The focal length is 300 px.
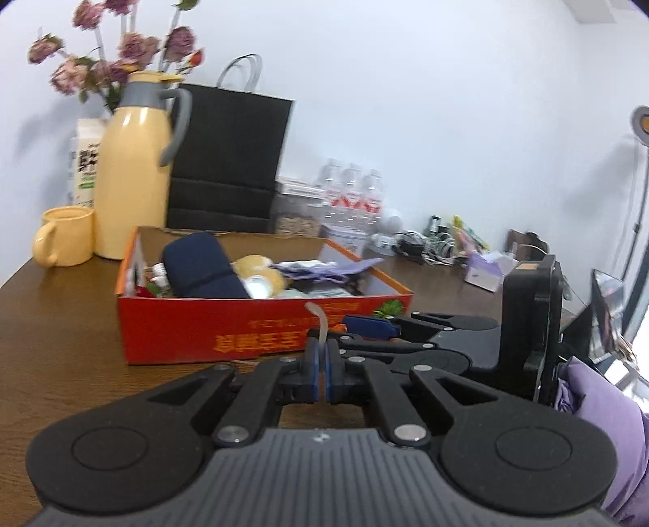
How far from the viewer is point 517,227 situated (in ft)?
3.864

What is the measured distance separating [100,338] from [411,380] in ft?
0.997

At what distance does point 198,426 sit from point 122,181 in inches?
17.99

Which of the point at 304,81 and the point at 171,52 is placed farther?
the point at 304,81

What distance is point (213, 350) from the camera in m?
0.263

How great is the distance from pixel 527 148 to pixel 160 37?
1.388 meters

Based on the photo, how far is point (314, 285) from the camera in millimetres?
389

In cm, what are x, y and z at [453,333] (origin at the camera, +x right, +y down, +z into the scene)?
(9.8, 4.7, 21.1)

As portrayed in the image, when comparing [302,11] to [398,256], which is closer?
[302,11]

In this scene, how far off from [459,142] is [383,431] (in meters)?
1.052

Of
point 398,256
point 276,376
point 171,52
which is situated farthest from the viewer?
point 398,256

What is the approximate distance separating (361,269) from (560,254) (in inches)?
67.42

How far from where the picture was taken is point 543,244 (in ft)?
4.102

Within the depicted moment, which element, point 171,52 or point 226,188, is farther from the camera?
point 226,188

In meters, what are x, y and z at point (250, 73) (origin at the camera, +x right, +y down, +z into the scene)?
(-0.175, -0.471, 0.600)

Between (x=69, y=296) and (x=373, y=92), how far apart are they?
2.713 ft

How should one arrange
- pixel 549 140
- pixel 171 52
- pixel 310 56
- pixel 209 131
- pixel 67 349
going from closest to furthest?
1. pixel 67 349
2. pixel 171 52
3. pixel 209 131
4. pixel 310 56
5. pixel 549 140

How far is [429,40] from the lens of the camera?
2.312ft

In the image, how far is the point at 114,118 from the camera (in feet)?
1.155

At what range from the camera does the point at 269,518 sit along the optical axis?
36 mm

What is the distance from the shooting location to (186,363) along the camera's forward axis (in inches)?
10.11

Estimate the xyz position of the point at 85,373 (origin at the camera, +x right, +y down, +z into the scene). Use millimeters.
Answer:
(-212, 91, 197)

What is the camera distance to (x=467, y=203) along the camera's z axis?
1.000 m
